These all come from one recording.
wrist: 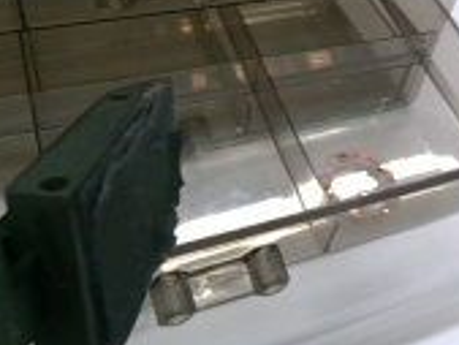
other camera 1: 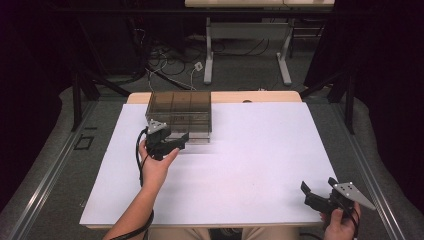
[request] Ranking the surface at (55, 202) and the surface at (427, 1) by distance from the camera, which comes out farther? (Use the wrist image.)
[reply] The surface at (427, 1).
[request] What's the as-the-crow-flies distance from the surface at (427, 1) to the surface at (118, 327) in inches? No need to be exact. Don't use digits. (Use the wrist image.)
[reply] Seven inches.
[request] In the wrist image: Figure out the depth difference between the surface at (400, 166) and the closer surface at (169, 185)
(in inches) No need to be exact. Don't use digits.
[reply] Five inches.
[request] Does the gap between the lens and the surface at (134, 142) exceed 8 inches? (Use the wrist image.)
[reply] No.
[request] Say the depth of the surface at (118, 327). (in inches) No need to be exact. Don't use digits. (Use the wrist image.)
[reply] Three inches.
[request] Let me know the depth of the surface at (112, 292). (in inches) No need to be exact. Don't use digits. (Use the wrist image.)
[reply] Three inches.
